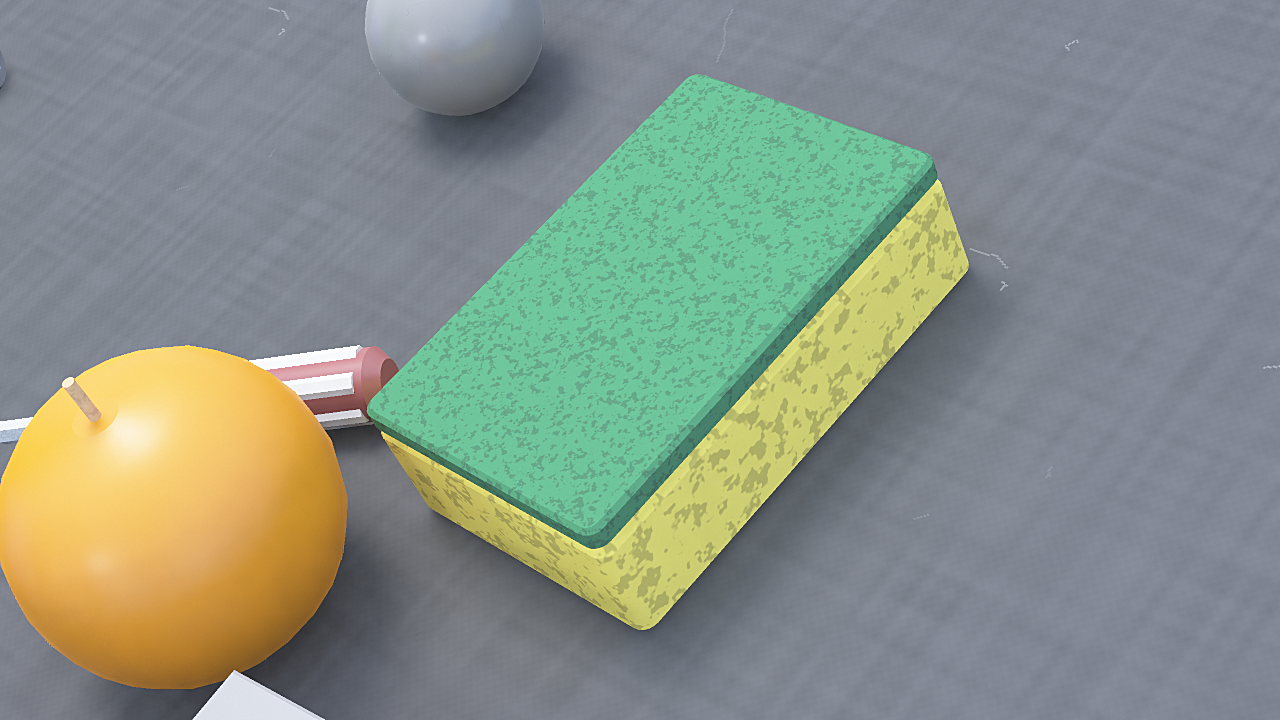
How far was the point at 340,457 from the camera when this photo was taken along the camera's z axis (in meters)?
0.49

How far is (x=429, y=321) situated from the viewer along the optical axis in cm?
51.1

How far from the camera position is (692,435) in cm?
41.8

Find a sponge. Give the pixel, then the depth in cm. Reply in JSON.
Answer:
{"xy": [673, 342], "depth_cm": 43.2}

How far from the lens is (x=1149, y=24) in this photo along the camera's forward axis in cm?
49.5

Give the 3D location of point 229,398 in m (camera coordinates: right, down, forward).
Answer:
(-0.078, 0.007, 0.431)

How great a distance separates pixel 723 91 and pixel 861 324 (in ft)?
0.21

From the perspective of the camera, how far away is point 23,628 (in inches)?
19.31

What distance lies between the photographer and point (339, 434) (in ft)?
1.63

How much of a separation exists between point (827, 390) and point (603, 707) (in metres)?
0.07

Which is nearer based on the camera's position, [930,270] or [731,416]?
[731,416]

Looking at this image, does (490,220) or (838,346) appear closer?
(838,346)

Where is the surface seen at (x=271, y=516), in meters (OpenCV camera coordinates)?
(-0.069, 0.029, 0.426)

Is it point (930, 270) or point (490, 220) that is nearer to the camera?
point (930, 270)

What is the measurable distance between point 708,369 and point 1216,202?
11.1 cm

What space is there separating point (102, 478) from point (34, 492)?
16 millimetres

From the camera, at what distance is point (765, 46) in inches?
21.08

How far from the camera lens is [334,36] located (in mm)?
600
